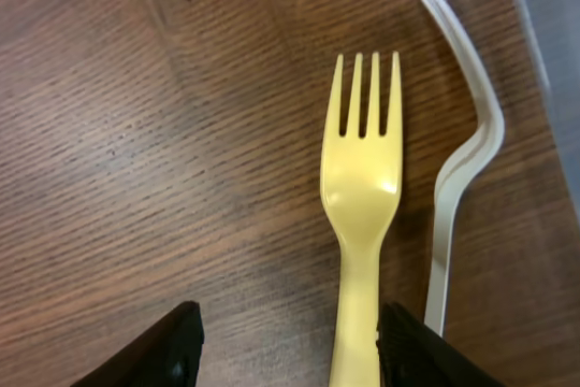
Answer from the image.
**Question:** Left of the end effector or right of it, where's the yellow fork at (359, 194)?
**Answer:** Right

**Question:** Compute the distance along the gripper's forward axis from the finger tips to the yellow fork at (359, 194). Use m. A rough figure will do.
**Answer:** 0.03 meters

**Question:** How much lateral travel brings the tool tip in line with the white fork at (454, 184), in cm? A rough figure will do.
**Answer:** 5 centimeters right

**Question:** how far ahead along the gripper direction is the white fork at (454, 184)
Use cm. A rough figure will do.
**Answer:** 3 centimeters

